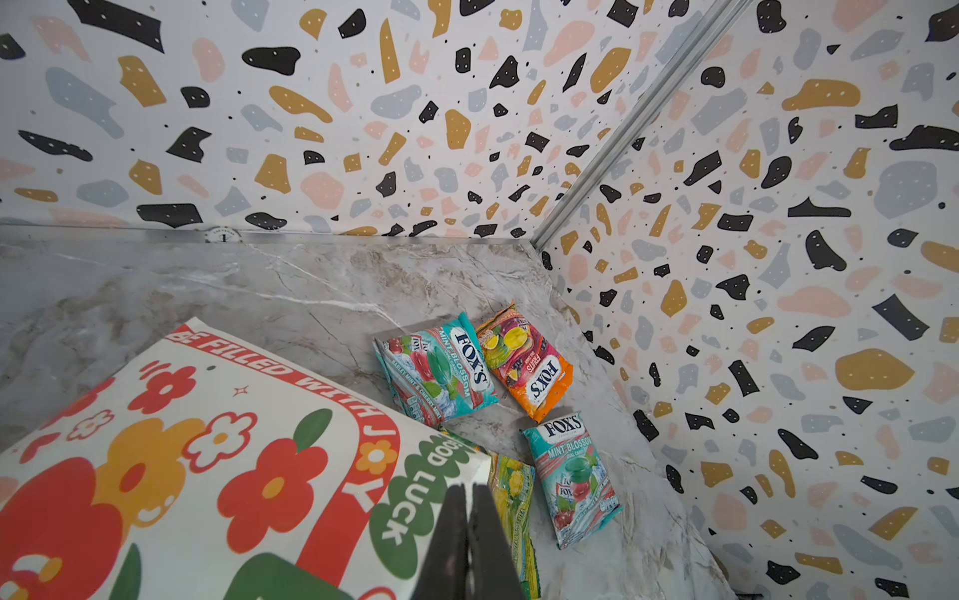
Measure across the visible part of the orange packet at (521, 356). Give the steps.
Real span ≈ 16.0 cm
Edge pixels: (490, 320), (559, 400)
Apparent span = √((559 − 490)² + (400 − 320)²) = 106 px
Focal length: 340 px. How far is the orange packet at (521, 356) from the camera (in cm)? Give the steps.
Distance from the camera = focal length × real span ÷ apparent span = 340 × 16.0 ÷ 106 = 51.3 cm
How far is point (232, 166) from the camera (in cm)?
39.9
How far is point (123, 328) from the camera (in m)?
0.333
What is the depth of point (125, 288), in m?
0.351
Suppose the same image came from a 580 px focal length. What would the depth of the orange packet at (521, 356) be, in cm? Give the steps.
Distance from the camera = focal length × real span ÷ apparent span = 580 × 16.0 ÷ 106 = 87.5 cm
